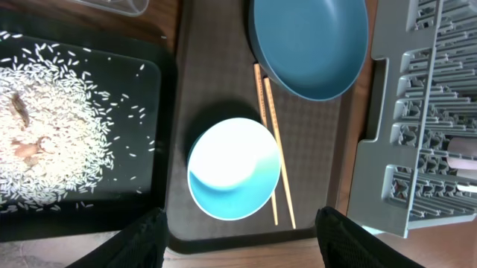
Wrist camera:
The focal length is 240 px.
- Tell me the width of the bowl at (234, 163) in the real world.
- 115 mm
